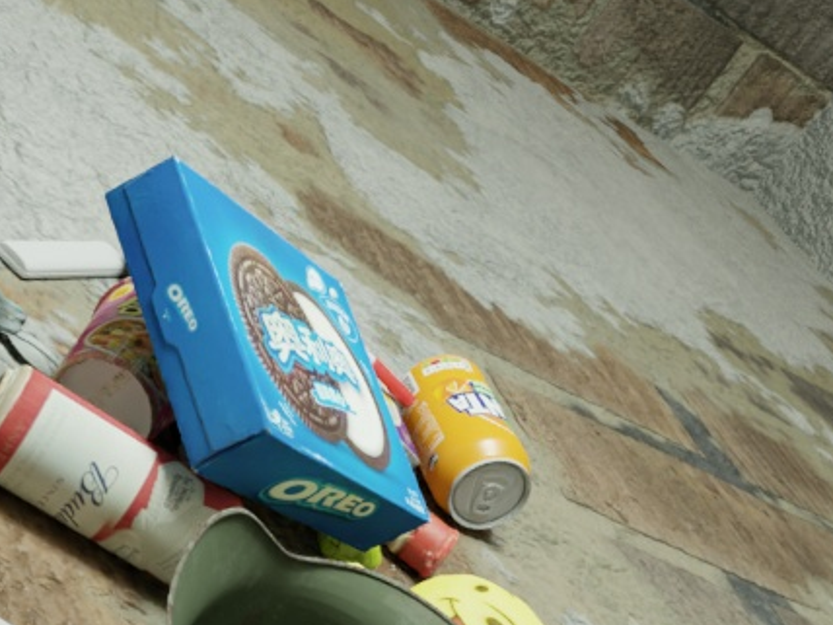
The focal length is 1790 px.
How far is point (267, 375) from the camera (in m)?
1.093
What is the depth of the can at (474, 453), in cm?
141.6
